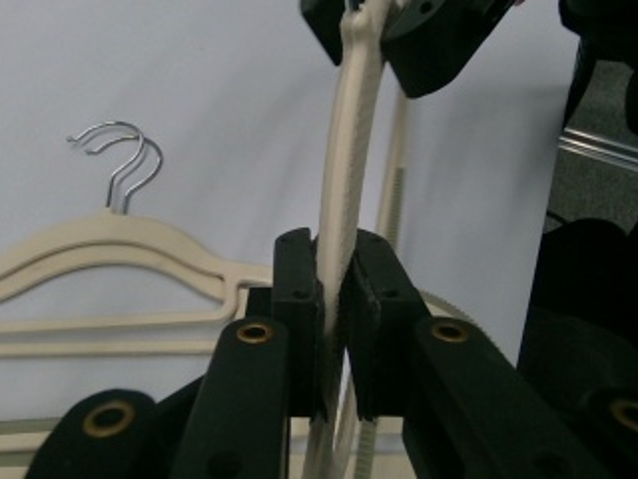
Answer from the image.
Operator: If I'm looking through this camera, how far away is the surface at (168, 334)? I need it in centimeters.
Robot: 21.9 cm
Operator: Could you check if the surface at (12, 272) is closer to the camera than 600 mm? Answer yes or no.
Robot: Yes
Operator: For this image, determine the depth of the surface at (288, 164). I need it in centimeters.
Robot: 28.4 cm
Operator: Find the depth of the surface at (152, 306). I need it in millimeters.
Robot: 226 mm
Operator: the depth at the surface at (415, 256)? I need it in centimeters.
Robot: 25.2 cm
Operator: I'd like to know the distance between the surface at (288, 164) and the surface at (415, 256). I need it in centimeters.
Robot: 10.1 cm
